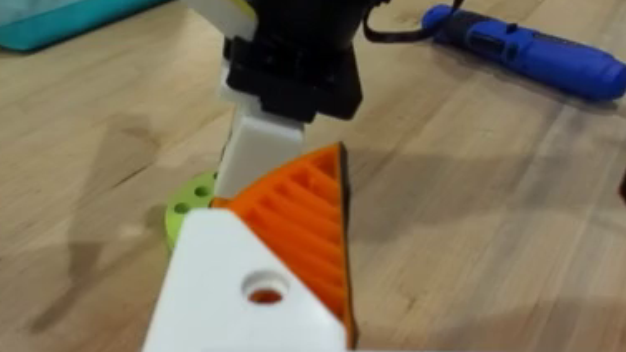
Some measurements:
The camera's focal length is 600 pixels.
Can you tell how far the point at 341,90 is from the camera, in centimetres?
28.8

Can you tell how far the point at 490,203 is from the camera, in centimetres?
43.4

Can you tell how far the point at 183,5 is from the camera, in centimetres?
65.3

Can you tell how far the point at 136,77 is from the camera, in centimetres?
53.5

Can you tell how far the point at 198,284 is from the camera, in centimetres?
11.1

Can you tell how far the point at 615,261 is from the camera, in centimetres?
39.6

